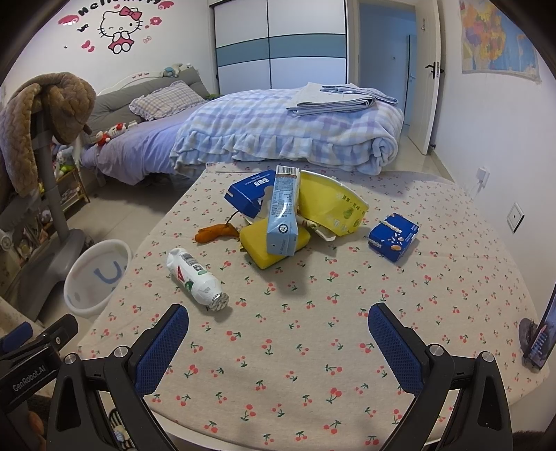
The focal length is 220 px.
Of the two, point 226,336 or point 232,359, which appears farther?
point 226,336

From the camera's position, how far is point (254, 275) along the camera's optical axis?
0.936 feet

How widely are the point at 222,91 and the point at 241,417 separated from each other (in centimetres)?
316.4

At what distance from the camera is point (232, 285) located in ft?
0.893

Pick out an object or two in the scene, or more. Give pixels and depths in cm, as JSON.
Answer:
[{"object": "table", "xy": [436, 277], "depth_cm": 25.8}, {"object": "pale blue carton", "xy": [282, 214], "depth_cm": 24.4}, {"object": "small blue box", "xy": [394, 235], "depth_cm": 30.0}, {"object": "orange peel", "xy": [213, 232], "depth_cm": 34.1}, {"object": "yellow bowl", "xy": [331, 205], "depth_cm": 31.1}, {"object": "yellow sponge", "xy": [263, 248], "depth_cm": 27.5}]

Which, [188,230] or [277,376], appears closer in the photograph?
[277,376]

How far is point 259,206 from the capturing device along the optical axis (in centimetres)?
31.2

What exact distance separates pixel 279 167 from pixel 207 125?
417 mm

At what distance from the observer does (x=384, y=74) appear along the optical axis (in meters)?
2.721

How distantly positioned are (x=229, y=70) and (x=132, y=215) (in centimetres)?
233.3

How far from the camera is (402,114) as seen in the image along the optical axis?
1.468 ft

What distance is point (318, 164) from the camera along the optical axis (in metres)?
0.498

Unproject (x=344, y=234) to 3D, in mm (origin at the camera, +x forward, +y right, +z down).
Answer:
(329, 105, 13)

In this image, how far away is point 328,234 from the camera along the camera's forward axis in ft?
1.041

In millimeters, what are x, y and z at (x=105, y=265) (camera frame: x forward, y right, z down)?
(379, -404, 82)

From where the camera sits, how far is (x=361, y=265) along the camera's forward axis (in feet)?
0.957

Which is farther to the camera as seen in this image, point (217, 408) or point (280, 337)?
point (280, 337)

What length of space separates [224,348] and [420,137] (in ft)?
8.134
